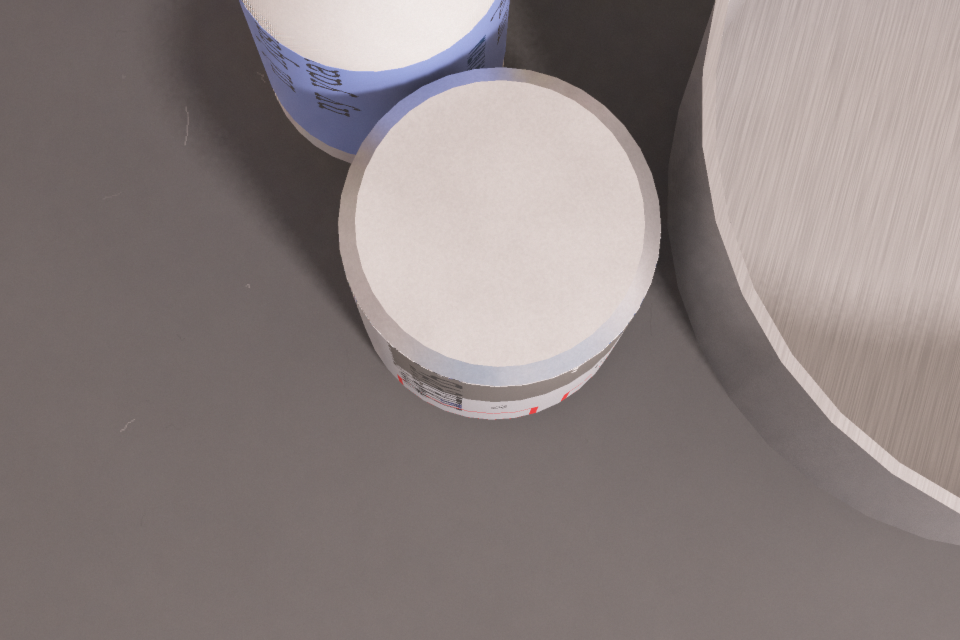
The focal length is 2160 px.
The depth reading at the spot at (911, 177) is 60.2 centimeters.
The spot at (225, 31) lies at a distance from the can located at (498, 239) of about 15.4 centimeters.
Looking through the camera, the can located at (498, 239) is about 49.2 centimeters away.
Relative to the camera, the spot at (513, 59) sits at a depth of 60.9 centimeters.
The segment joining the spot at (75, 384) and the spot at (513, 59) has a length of 15.2 centimeters.
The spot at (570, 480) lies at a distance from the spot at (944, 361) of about 10.8 centimeters.
